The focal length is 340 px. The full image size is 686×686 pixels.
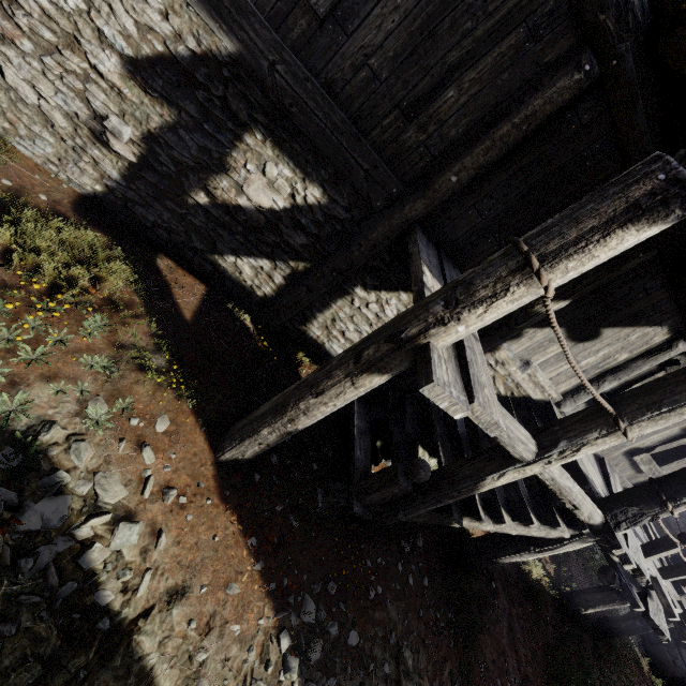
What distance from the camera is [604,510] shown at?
4863 millimetres

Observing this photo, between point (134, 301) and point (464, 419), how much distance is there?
225 inches

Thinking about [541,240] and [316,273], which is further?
[316,273]

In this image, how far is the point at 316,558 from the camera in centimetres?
405

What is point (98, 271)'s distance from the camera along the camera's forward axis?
380cm

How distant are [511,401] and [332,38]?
19.7 ft

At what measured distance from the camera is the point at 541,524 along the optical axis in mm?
4855

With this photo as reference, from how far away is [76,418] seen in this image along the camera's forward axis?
9.96 feet

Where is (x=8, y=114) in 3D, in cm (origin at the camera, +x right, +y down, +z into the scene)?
(-357, -244, 365)

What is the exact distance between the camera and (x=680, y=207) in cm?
201

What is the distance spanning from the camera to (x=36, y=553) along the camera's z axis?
7.98 feet

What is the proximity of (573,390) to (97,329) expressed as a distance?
24.2ft

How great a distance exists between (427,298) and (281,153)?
8.18ft

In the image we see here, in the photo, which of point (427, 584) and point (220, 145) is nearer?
point (220, 145)

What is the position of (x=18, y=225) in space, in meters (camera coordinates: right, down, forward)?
(-3.21, -1.16, 3.40)

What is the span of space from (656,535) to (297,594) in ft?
36.4

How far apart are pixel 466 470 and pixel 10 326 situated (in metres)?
4.84

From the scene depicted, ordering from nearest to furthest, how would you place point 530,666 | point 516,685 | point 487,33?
point 487,33 → point 516,685 → point 530,666

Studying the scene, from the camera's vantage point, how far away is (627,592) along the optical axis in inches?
239

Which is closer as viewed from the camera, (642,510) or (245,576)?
(245,576)

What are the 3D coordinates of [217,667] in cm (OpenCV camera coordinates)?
(-106, 272, 288)

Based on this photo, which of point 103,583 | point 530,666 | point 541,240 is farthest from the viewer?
point 530,666

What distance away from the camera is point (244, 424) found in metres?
3.61
